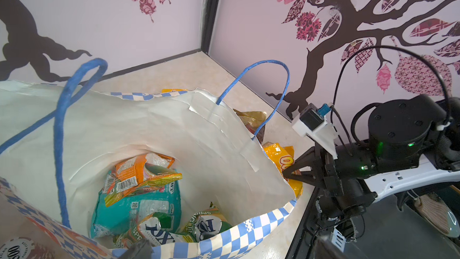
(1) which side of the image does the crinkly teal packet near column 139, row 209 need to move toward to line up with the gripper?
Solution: right
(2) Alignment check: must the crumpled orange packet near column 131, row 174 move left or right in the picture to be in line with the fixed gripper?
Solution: right
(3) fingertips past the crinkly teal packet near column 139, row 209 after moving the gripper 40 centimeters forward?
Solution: yes
